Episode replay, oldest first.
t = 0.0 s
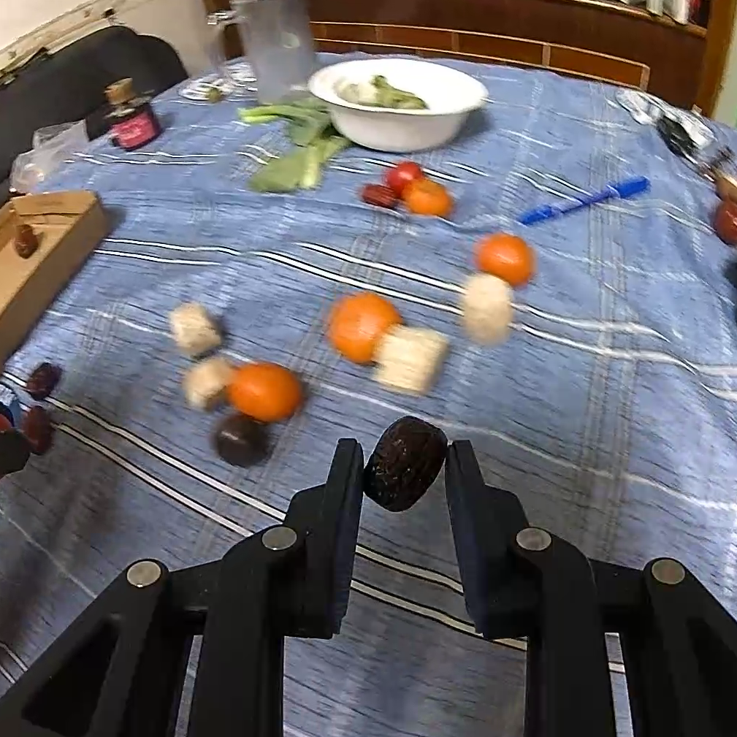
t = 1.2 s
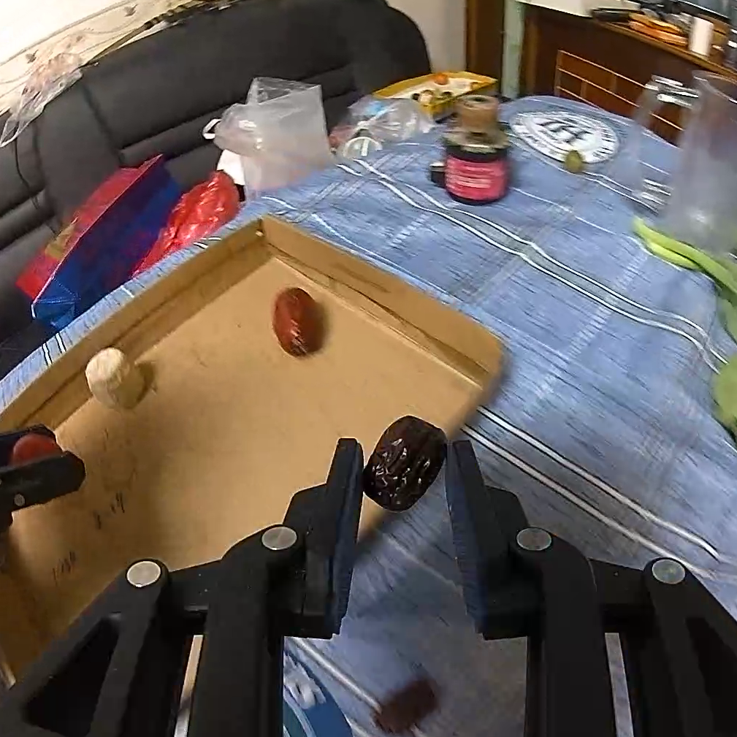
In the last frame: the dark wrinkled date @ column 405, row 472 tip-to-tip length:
1.0 inches
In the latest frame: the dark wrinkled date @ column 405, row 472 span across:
0.7 inches
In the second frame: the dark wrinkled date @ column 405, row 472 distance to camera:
4.4 inches
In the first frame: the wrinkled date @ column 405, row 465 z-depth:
4.4 inches
